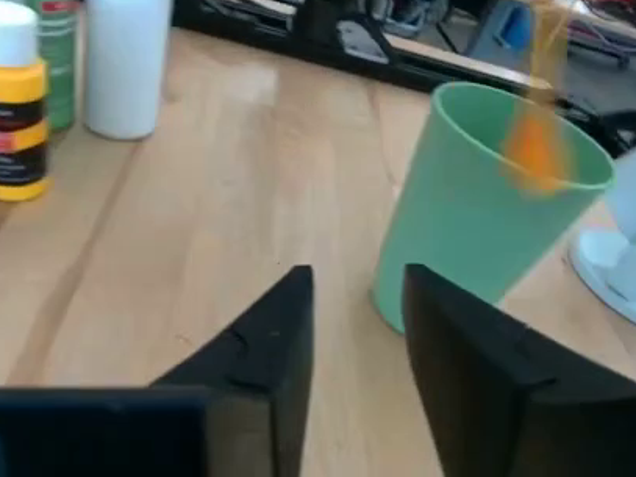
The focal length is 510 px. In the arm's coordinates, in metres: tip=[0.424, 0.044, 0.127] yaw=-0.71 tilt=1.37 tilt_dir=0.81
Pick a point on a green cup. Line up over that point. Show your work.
Green cup: pixel (472, 227)
Spot straight below the gripper: below the image
Gap right in the image ≈ 0.073 m
Gap up in the image ≈ 0.097 m
Image right, in the arm's axes = (cos(yaw), sin(yaw)) = (cos(-0.71), sin(-0.71)) = (0.758, -0.652)
Image up, in the arm's axes = (-sin(yaw), cos(yaw)) = (0.652, 0.758)
Move = gap right × image right + gap up × image up = 0.073 × (0.758, -0.652) + 0.097 × (0.652, 0.758) = (0.119, 0.026) m
New position = tip + move = (0.424, 0.044) + (0.119, 0.026) = (0.543, 0.070) m
Length of the move = √(0.119² + 0.026²) = 0.122 m
Lined up before moving (within 0.02 m)? 0.122 ≥ 0.02, so no
